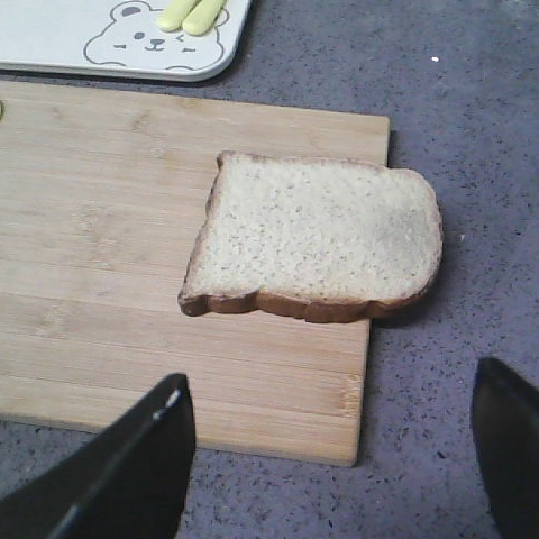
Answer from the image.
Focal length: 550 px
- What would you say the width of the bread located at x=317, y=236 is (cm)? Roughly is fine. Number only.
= 14
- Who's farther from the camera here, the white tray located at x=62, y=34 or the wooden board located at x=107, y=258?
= white tray
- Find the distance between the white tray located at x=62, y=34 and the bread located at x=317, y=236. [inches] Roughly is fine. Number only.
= 13
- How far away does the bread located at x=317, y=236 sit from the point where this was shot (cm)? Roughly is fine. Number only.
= 31
